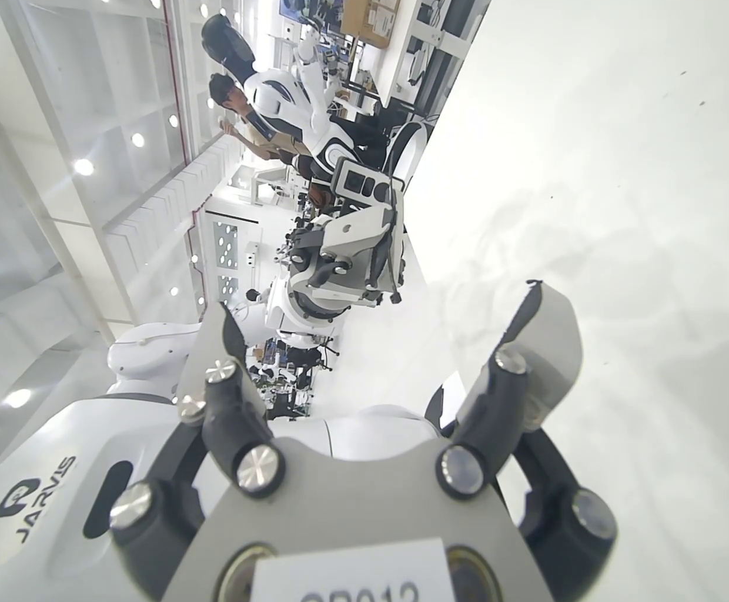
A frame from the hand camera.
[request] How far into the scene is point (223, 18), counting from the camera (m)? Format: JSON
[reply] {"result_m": 1.17}
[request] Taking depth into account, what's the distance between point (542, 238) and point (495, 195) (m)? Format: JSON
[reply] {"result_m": 0.09}
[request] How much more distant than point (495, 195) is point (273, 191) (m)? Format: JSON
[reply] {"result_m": 5.26}
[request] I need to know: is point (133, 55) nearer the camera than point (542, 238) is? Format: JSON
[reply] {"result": false}
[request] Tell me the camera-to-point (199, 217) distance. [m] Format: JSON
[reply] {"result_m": 5.57}
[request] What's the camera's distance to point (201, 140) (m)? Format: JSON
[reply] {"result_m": 5.38}
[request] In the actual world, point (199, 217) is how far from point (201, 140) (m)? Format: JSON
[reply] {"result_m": 1.58}
